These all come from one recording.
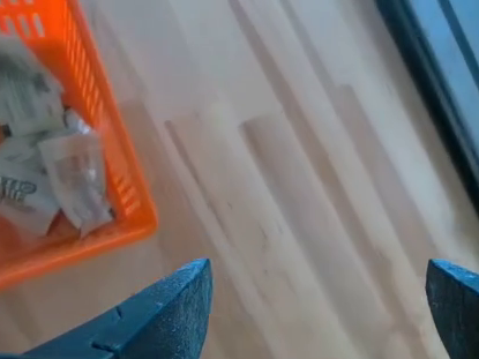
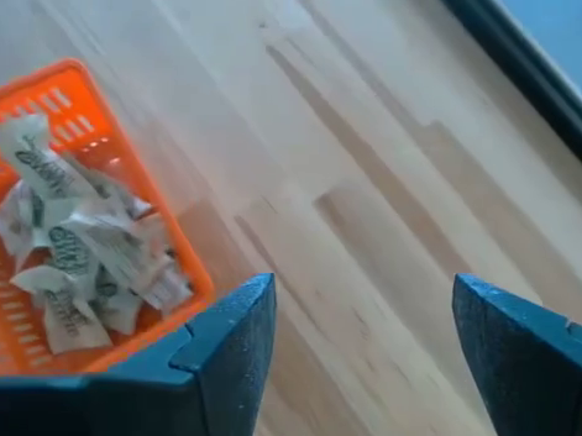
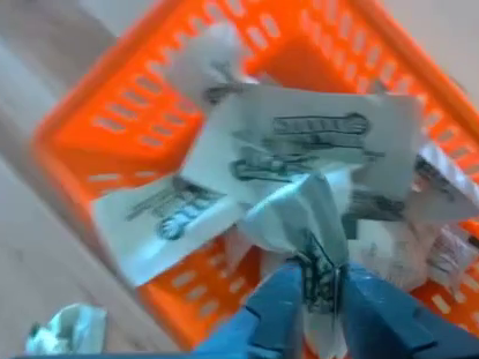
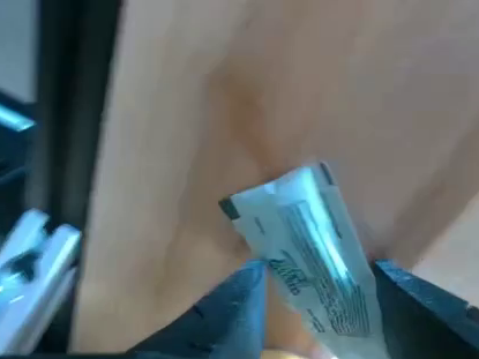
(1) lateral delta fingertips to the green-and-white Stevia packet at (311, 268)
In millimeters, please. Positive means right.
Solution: -5
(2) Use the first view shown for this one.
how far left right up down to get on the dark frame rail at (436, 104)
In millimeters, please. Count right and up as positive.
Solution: (129, 24)
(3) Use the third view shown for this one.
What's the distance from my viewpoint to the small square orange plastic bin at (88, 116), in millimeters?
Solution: 131
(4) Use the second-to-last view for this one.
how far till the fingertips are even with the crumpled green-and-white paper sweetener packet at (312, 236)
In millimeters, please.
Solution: 17
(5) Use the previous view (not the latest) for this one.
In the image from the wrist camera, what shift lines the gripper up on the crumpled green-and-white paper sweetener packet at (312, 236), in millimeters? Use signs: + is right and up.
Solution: (-3, 4)
